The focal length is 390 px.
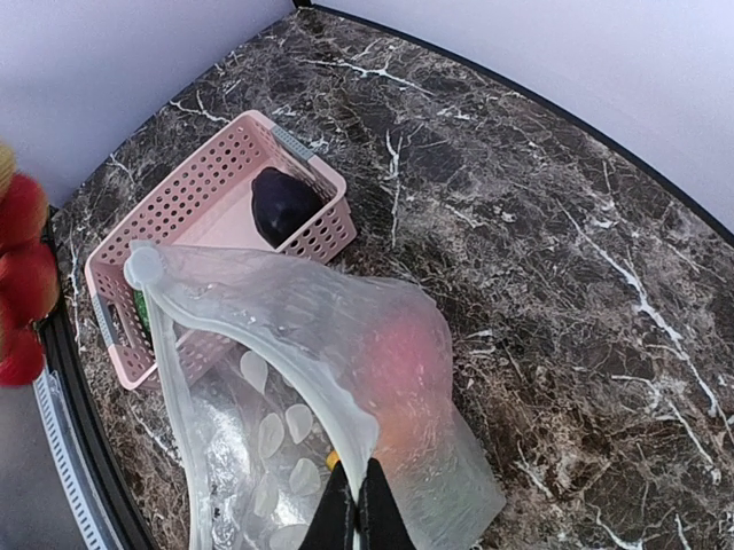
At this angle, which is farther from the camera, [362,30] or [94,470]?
[362,30]

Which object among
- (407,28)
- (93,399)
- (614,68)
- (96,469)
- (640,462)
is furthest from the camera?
(407,28)

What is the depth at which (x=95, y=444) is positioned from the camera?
0.401 m

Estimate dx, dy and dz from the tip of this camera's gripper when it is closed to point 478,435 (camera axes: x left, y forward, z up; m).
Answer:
(-0.106, 0.218, -0.087)

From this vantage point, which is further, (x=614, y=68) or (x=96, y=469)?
(x=96, y=469)

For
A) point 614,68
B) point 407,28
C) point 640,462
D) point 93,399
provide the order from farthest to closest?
point 407,28 → point 93,399 → point 614,68 → point 640,462

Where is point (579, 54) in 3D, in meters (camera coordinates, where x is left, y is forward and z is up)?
(-0.262, 0.359, 0.260)

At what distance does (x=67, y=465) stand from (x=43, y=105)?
0.630 metres

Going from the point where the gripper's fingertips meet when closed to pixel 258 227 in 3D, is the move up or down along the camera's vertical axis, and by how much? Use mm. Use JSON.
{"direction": "up", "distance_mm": 101}

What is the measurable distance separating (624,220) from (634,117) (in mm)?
132

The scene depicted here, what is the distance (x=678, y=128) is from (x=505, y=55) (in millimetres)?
253

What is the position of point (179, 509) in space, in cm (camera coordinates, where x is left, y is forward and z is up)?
(19.2, 34.4, -25.3)

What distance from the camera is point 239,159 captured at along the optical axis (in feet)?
1.578

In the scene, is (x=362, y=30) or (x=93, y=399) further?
(x=362, y=30)

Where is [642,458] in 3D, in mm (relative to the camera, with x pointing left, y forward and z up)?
(-255, 259, -163)

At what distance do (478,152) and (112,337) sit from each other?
45.8 centimetres

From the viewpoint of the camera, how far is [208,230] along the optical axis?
486mm

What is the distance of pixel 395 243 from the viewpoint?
410 millimetres

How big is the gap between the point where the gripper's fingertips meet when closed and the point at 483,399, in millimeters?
262

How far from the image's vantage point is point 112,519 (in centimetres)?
35.3

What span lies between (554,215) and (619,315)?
4.90 inches

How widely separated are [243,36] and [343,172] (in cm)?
51.5

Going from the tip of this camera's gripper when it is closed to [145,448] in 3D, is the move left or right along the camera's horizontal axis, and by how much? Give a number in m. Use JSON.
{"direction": "left", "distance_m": 0.248}

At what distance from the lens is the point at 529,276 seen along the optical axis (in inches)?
14.07

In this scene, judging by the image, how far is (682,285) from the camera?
30.5cm

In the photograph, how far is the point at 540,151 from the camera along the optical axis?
1.345ft

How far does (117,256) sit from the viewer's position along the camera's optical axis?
1.454ft
